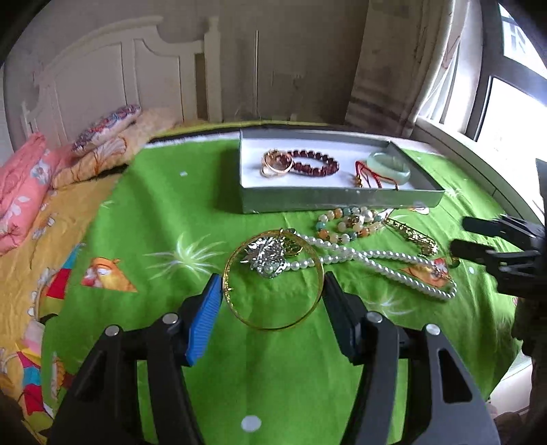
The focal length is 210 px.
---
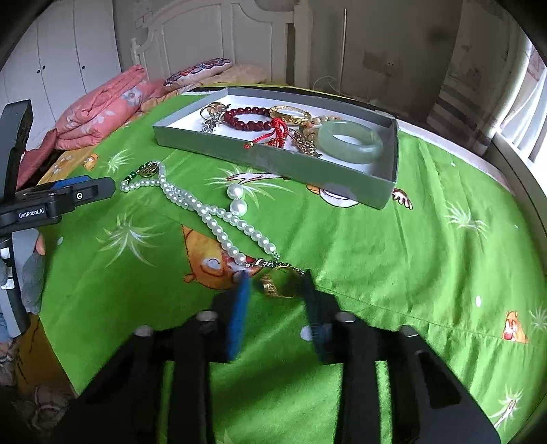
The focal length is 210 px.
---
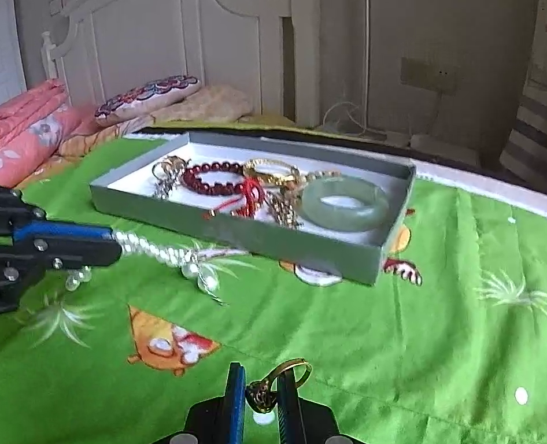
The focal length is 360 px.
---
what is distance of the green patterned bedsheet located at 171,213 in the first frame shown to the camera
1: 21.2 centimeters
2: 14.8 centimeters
1
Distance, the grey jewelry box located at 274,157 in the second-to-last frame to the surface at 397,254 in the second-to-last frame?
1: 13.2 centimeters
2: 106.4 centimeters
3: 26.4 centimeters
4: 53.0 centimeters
1
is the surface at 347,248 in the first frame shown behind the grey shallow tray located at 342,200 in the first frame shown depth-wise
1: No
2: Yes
1
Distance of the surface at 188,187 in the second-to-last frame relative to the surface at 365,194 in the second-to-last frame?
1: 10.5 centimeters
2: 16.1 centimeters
2
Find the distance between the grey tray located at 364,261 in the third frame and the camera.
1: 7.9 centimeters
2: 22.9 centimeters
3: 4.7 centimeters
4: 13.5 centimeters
2
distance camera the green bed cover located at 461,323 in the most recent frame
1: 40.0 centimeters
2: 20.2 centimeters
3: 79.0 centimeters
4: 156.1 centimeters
2
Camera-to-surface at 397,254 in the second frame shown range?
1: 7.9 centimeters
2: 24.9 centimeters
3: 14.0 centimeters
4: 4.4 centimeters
3
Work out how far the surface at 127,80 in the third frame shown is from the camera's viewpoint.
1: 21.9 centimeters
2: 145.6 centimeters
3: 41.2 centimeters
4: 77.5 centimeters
2
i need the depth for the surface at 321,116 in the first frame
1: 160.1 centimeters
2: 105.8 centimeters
2
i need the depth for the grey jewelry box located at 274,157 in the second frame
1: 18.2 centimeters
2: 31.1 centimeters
1
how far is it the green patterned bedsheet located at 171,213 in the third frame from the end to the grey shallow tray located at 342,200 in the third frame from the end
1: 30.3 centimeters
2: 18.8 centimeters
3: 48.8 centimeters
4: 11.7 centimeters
2
